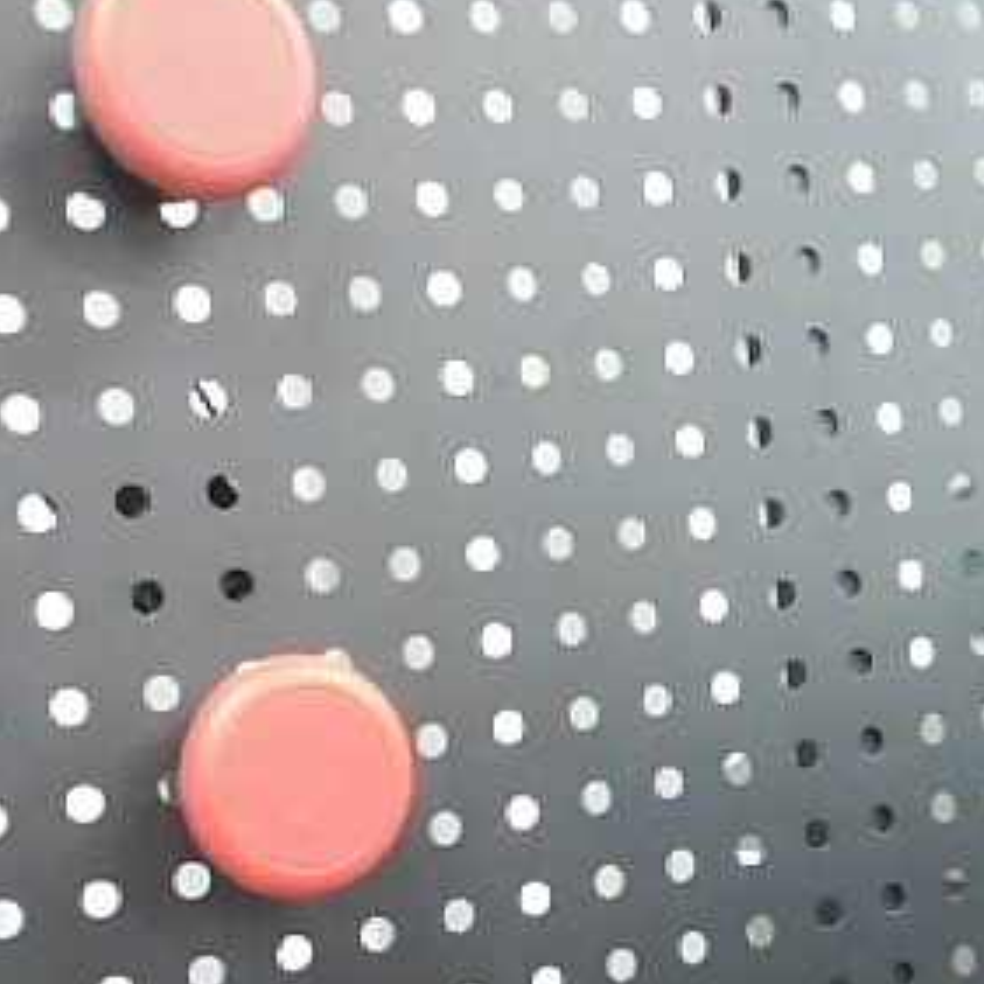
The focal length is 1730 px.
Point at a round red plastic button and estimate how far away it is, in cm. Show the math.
Position in the image: (302, 758)
Endpoints: (213, 861), (379, 695)
Span in pixels = sqrt((379 - 213)**2 + (861 - 695)**2) = 235 px
Physical span ~ 3.7 cm
Depth = focal length * physical span / span in pixels = 1730 * 3.7 / 235 = 27.2 cm
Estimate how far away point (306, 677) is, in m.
0.272
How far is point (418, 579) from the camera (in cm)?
30.5
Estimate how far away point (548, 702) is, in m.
0.315
